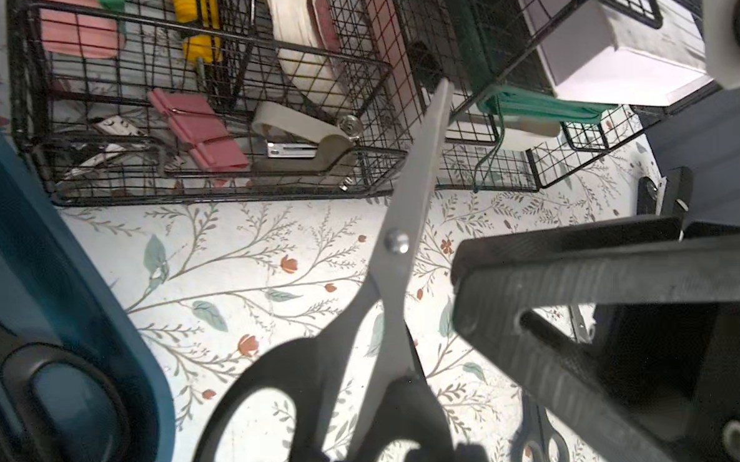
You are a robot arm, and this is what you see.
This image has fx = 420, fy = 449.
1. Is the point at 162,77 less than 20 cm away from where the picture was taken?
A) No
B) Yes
A) No
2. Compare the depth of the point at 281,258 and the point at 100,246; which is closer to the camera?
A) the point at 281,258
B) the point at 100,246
B) the point at 100,246
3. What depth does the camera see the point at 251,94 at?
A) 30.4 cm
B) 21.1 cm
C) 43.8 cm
A) 30.4 cm
